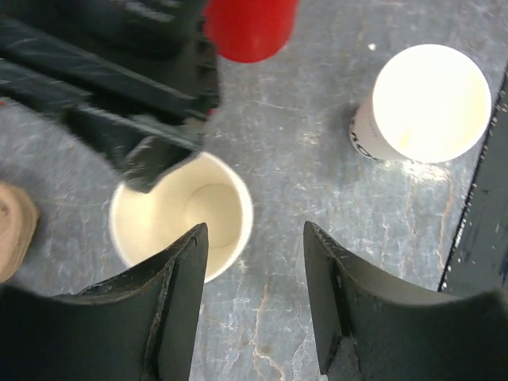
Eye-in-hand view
**Question:** Measured only along the gripper's pointing direction, how far away from the fingertips is the outer cup near (248, 29)? Measure in cm.
**Answer:** Around 21.0 centimetres to go.

**Question:** How far ahead along the tool axis is the paper cup near (405, 111) from the TCP? Measure in cm.
**Answer:** Approx. 12.9 centimetres.

**Question:** How far laterally do the gripper fingers have to travel to be aligned with the outer cup near (248, 29)? Measure in cm.
**Answer:** Should be 0.7 centimetres left.

